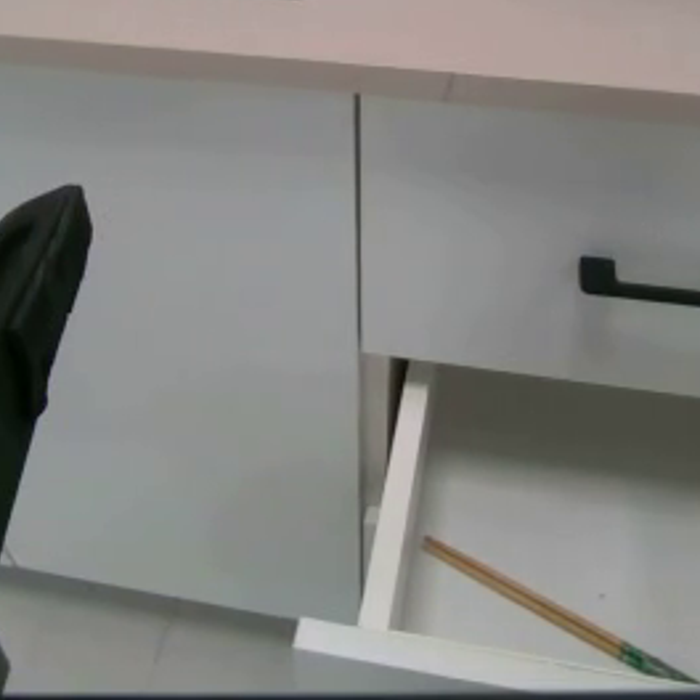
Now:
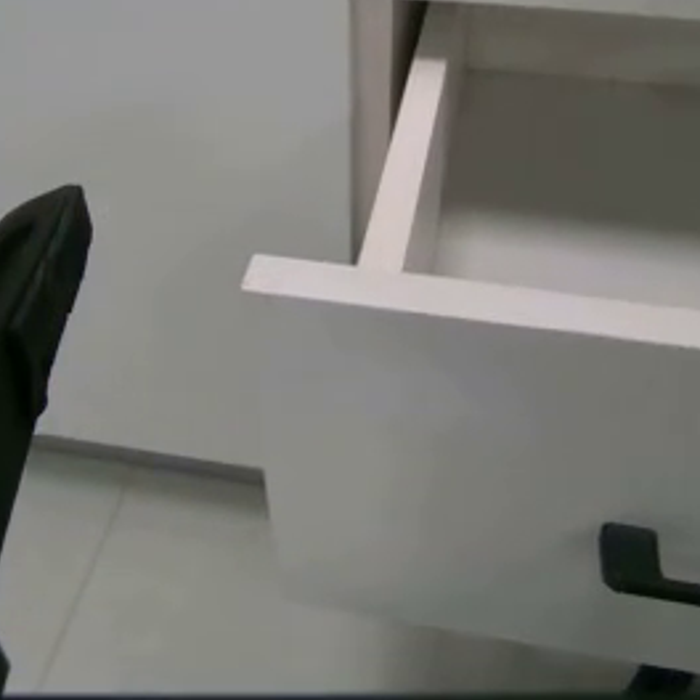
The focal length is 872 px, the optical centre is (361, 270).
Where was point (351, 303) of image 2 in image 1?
[363, 664]
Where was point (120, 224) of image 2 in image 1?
[183, 464]
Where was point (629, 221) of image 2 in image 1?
[570, 460]
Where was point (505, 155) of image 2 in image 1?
[477, 395]
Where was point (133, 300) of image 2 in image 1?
[189, 508]
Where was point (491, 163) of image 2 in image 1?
[466, 403]
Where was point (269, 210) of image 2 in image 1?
[297, 465]
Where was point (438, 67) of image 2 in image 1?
[422, 391]
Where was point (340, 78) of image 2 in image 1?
[352, 397]
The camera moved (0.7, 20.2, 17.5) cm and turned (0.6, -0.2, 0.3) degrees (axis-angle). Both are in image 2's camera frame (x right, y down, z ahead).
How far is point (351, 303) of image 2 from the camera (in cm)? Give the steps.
In image 1: (363, 664)
Lens distortion: small
With the camera's turn undone = (363, 664) rotated by (-0.6, 0.2, -0.3) degrees = (368, 675)
Shift in y = 675 − 303 = 372 px
Pixels from centre = 675 − 270 = 405 px
Depth = (focal length × move down − pixels from centre × move ahead) ÷ shift = (872 × 20.2 − 405 × 17.5) ÷ 372 = (17614.4 − 7087.5) ÷ 372 = 10526.9 ÷ 372 = 28.3 cm
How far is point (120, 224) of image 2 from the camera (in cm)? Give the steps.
In image 1: (183, 464)
Lens distortion: small
With the camera's turn undone = (183, 464) rotated by (-0.6, 0.2, -0.3) degrees = (187, 474)
Shift in y = 474 − 224 = 250 px
Pixels from centre = 474 − 270 = 204 px
Depth = (focal length × move down − pixels from centre × move ahead) ÷ shift = (872 × 20.2 − 204 × 17.5) ÷ 250 = (17614.4 − 3570) ÷ 250 = 14044.4 ÷ 250 = 56.2 cm
